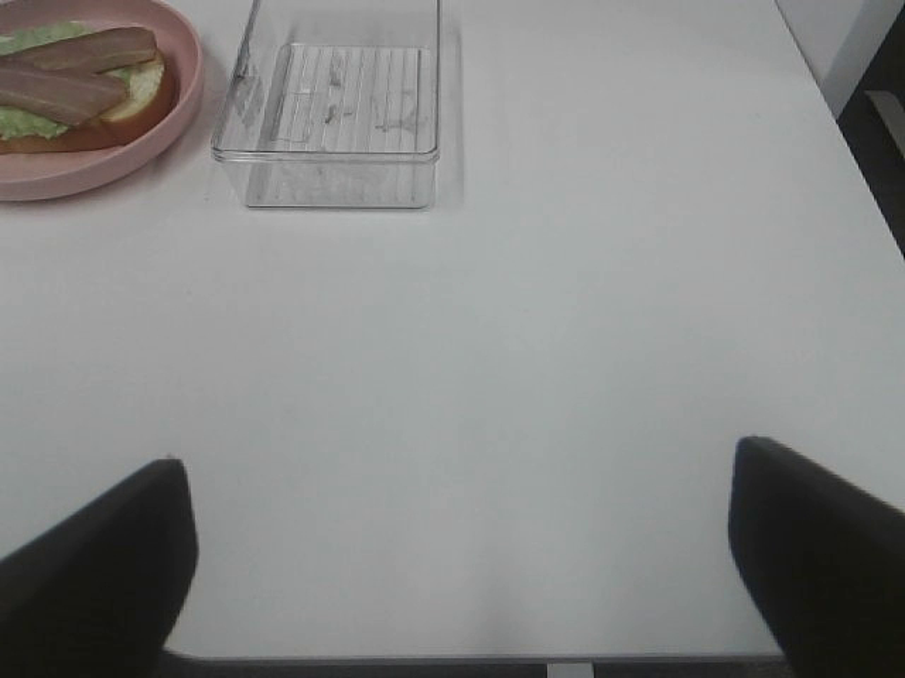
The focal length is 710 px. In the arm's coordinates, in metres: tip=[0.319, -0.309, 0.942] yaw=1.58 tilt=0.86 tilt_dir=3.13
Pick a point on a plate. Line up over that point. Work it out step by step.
Plate: at (30, 175)
Spot straight below the gripper: (433, 622)
Gap right in the picture ≈ -0.256 m
Gap up in the picture ≈ 0.266 m
Picture right, in the arm's axes = (cos(yaw), sin(yaw)) = (cos(1.58), sin(1.58)) = (-0.009, 1.000)
Picture up, in the arm's axes = (-sin(yaw), cos(yaw)) = (-1.000, -0.009)
Move = gap right · picture right + gap up · picture up = -0.256 · (-0.009, 1.000) + 0.266 · (-1.000, -0.009) = (-0.264, -0.258) m
New position = tip + move = (0.319, -0.309) + (-0.264, -0.258) = (0.055, -0.567) m
Length of the move = √((-0.264)² + (-0.258)²) = 0.369 m
Lined up before moving (within 0.02 m)? 0.369 ≥ 0.02, so no
